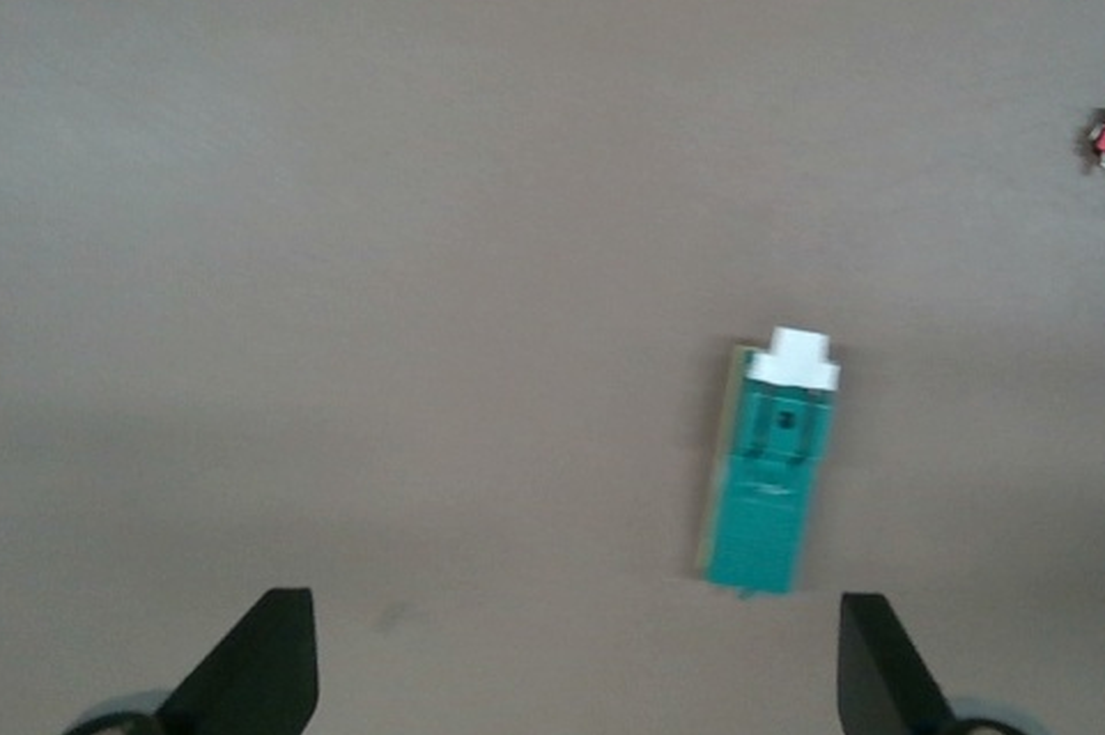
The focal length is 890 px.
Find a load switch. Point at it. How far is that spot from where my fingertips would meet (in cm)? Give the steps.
Where the fingertips would meet: pixel (576, 642), depth: about 16.4 cm
Load switch: pixel (770, 467), depth: about 44.2 cm
Forward = object depth - fingertip depth = 44.2 - 16.4 = 27.8 cm
Right of the fingertips: about 7.9 cm
Down from the fingertips: about 1.8 cm
Straight-line distance = sqrt(forward^2 + right^2 + down^2) = sqrt(27.8^2 + 7.9^2 + 1.8^2) = 29.0 cm
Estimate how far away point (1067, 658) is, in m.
0.482
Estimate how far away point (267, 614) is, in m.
0.138
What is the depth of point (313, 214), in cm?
46.7
